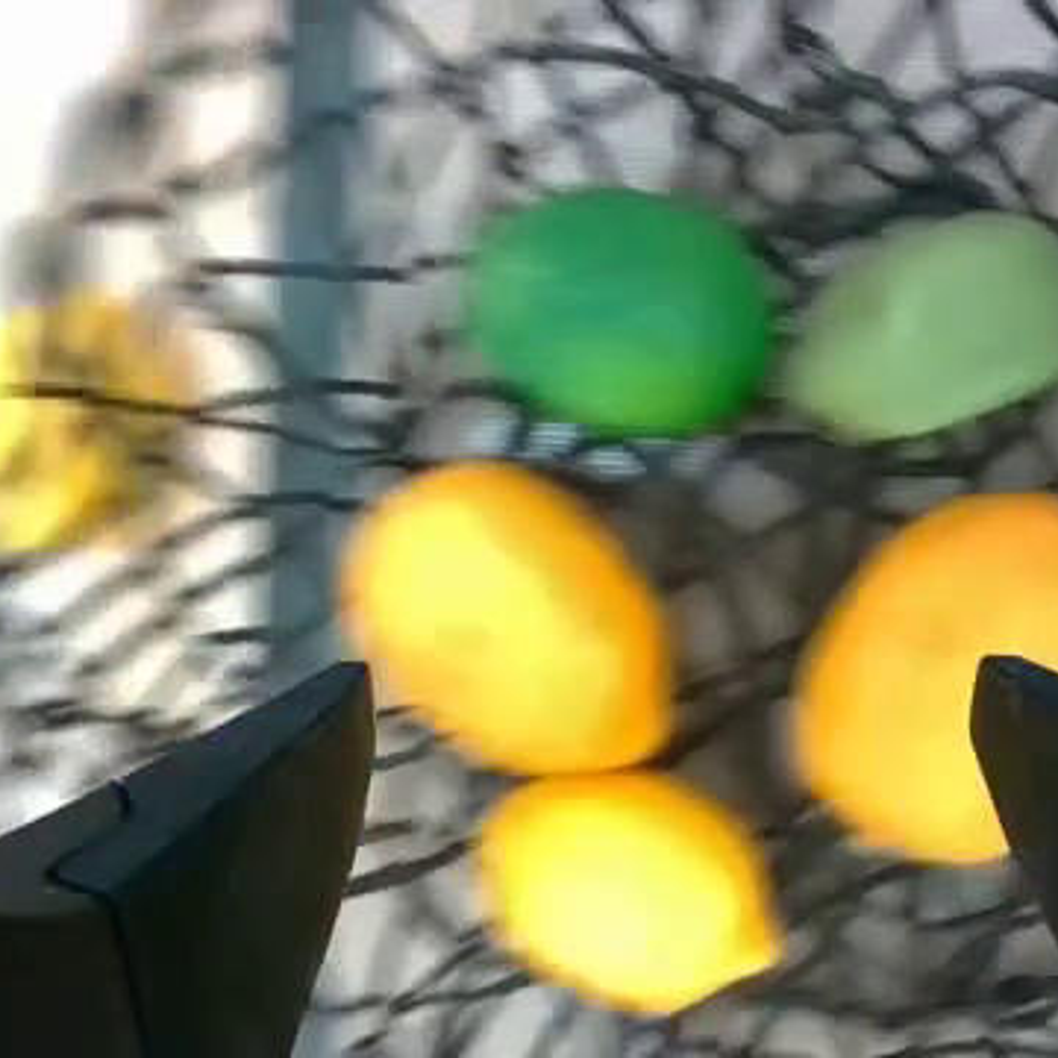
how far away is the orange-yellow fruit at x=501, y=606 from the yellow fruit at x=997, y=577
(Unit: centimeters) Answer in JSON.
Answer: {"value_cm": 9.5}
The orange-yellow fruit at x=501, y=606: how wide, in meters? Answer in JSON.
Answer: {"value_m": 0.055}
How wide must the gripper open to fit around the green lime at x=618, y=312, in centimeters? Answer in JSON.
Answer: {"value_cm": 6.1}
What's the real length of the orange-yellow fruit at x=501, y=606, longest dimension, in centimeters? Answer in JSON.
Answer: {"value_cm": 8.0}
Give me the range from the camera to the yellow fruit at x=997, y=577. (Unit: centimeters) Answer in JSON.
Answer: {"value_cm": 17.8}
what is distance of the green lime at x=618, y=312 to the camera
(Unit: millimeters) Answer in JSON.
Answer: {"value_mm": 186}
